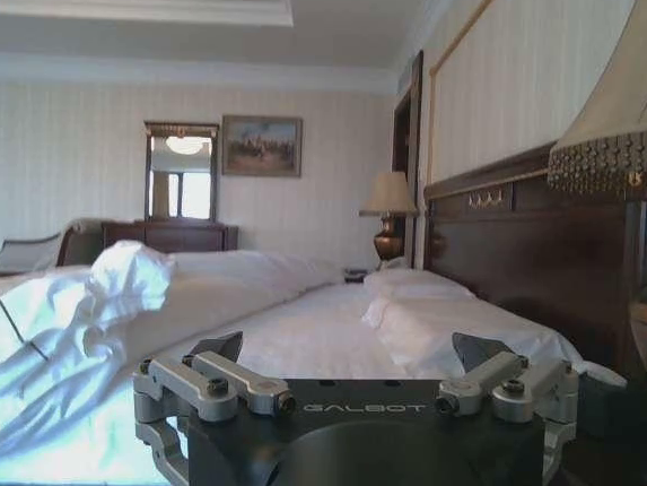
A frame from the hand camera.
the point at (399, 336) z-depth - 1.2 metres.
the point at (194, 138) z-depth - 4.4 metres.
the point at (200, 42) z-depth - 3.8 metres.
the point at (307, 18) z-depth - 3.3 metres.
the point at (417, 330) z-depth - 1.1 metres.
the point at (47, 214) z-depth - 4.4 metres.
